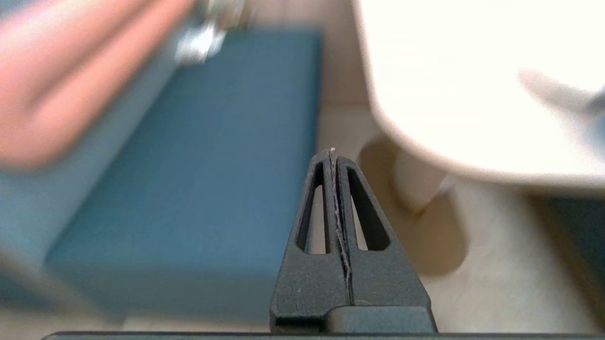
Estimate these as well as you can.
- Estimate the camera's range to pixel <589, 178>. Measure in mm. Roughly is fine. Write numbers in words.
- Three hundred seventy-three millimetres.
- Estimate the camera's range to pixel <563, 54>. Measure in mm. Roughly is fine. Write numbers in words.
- Four hundred seventy-nine millimetres.
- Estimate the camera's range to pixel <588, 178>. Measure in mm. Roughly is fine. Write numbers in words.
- Three hundred seventy-three millimetres.
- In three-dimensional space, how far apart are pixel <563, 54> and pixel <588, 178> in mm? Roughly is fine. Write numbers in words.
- Two hundred thirty millimetres.
